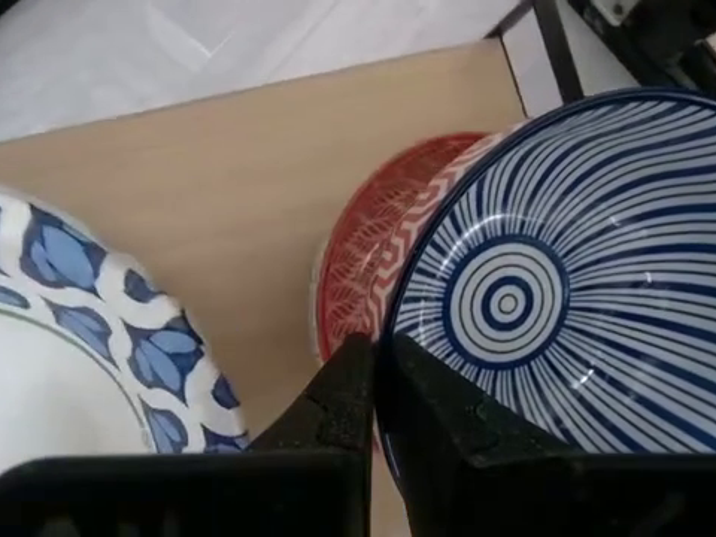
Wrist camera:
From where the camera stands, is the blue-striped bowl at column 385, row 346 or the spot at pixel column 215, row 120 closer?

the blue-striped bowl at column 385, row 346

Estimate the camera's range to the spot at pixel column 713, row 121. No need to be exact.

13 cm

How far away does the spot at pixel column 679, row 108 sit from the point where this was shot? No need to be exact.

12 cm

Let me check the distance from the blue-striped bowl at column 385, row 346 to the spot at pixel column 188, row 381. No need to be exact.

6 cm

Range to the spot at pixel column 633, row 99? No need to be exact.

12 cm

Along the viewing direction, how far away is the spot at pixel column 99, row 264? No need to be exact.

12 cm

